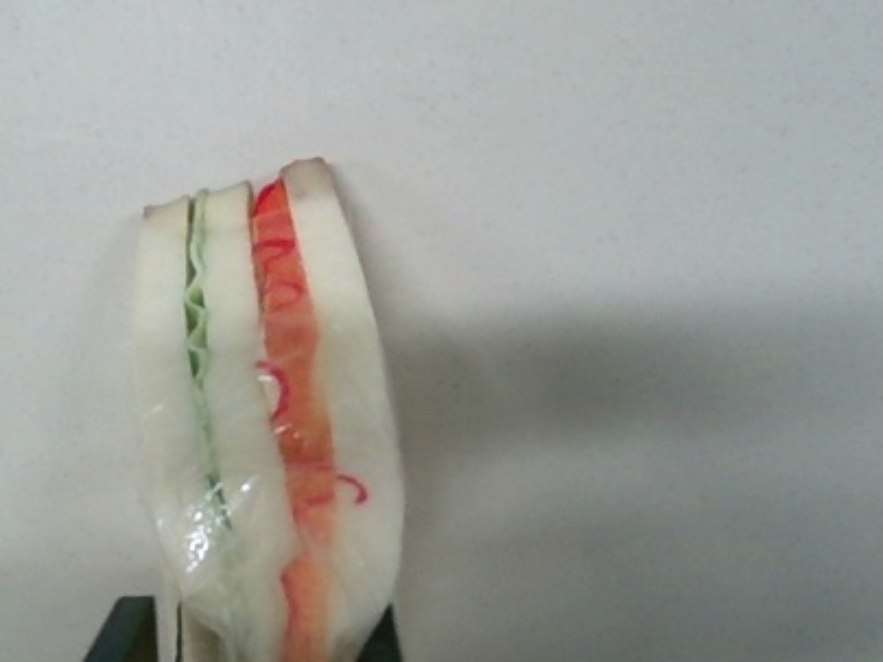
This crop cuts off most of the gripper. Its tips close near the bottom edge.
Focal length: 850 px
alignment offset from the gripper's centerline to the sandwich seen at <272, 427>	right: 3 millimetres; up: 43 millimetres
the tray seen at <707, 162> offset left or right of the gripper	right: 104 millimetres
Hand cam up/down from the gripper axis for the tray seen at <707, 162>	up
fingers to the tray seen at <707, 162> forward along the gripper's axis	53 millimetres
